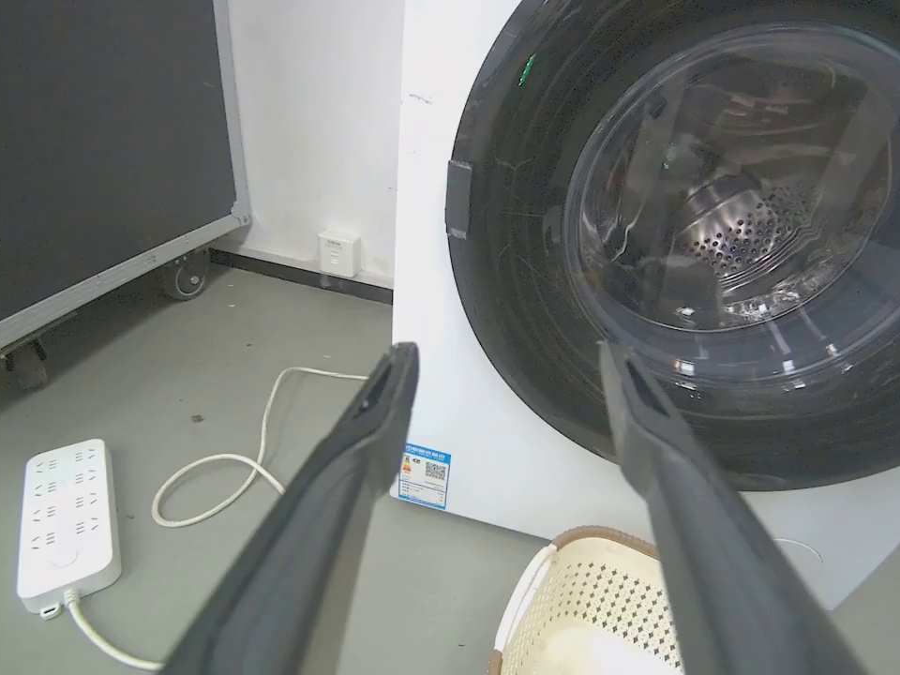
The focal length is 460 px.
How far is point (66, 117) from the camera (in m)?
0.644
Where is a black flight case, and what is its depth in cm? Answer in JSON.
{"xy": [59, 140], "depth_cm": 64.2}
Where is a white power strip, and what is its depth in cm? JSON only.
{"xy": [69, 526], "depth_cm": 53.6}
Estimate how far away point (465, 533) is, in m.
0.636
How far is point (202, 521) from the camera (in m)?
0.602
